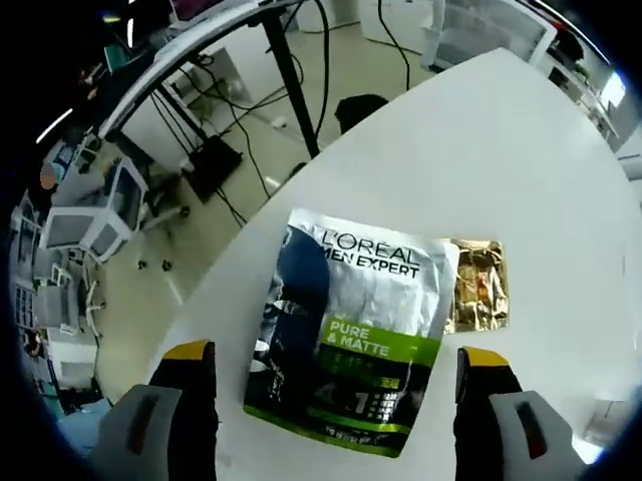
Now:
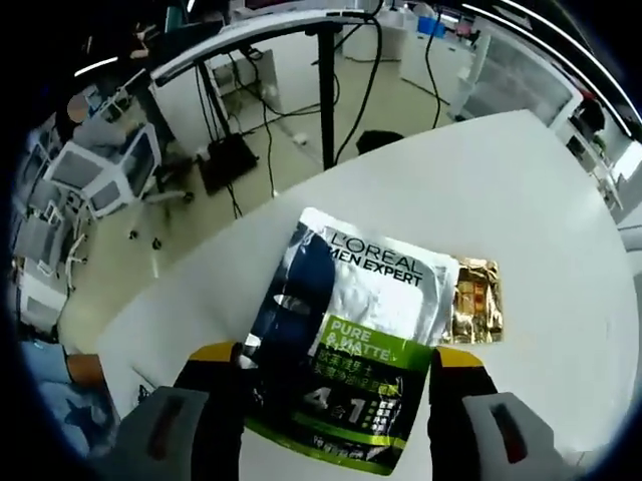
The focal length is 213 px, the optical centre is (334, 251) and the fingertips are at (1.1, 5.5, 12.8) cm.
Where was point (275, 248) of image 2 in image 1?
[270, 255]
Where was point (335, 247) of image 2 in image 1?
[326, 246]
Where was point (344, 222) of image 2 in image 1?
[333, 218]
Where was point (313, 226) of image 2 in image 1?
[302, 227]
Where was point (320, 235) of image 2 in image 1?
[310, 236]
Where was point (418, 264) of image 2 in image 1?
[414, 253]
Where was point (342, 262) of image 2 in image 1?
[335, 261]
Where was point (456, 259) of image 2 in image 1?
[456, 243]
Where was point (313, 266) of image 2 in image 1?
[307, 268]
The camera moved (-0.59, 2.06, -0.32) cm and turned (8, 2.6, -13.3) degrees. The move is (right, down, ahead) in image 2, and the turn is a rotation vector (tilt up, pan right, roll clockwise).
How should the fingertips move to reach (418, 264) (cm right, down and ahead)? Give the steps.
Match in image 1: (414, 253)
Lens distortion: small
With the camera's turn undone = (414, 253) rotated by (-8, -2.6, 13.3) degrees = (398, 300)
Parallax in y = 300 - 264 = 36 px
Pixels from centre = 300 - 251 = 49 px
Depth = (focal length · move down - pixels from centre · move ahead) / parallax = (213 · 2.06 - 49 · (-0.32)) / 36 = (438.78 - (-15.68)) / 36 = 454.46 / 36 = 12.6 cm
Right of the camera ≈ 5.3 cm
Down from the camera ≈ 0.8 cm
From the fingertips = (right, down, depth) - fingertips = (5.3, 0.8, 12.6) - (1.1, 5.5, 12.8) = (4.2, -4.7, -0.2) cm
Would closing now pinch that exact spot? no
